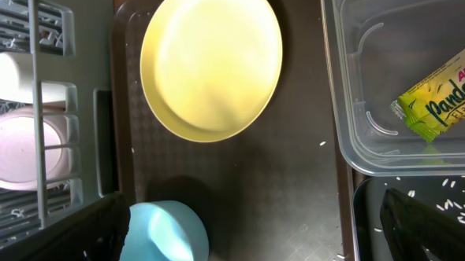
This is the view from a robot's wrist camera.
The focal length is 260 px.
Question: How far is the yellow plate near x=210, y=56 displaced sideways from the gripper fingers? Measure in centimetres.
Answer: 4.7 centimetres left

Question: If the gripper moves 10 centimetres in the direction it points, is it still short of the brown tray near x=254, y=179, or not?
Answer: yes

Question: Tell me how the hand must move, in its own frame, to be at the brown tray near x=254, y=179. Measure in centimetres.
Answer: 0.5 centimetres right; 10.7 centimetres down; 15.8 centimetres forward

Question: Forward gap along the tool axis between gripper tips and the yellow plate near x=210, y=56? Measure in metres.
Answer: roughly 0.231 metres

